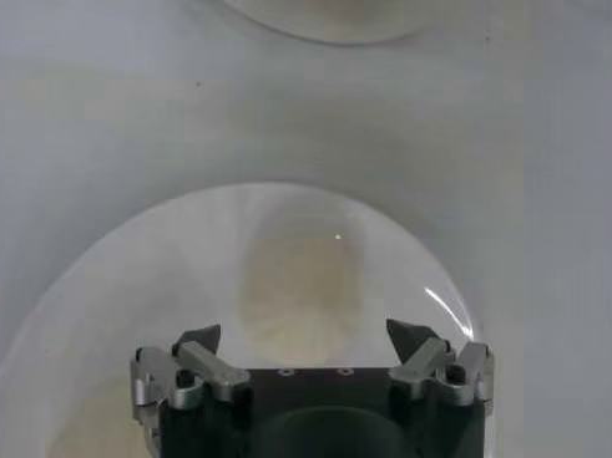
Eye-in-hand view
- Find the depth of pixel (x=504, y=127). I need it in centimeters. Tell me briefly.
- Relative to the camera, pixel (x=504, y=127) sits at a depth of 33.3 centimeters.
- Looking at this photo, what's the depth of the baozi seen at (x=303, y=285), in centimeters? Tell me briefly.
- The distance between the lens and the baozi seen at (x=303, y=285) is 27.0 centimeters.
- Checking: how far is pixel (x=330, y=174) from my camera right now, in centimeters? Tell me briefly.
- Pixel (x=330, y=174) has a depth from the camera of 29.0 centimeters.
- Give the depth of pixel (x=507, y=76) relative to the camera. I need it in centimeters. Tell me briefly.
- Pixel (x=507, y=76) lies at roughly 33.7 centimeters from the camera.
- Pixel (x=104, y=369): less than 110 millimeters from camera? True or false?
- False
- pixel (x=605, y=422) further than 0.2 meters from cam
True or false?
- True
